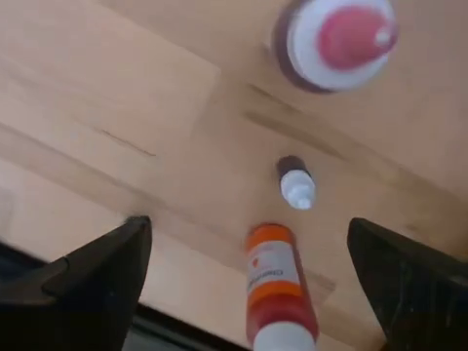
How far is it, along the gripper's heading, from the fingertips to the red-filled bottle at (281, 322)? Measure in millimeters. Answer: About 14 mm.
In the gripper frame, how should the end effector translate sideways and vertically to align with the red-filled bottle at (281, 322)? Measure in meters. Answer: You'd move 0.015 m to the right and 0.057 m down.
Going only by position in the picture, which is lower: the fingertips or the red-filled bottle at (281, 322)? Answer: In the picture, the red-filled bottle at (281, 322) appears lower than the fingertips.
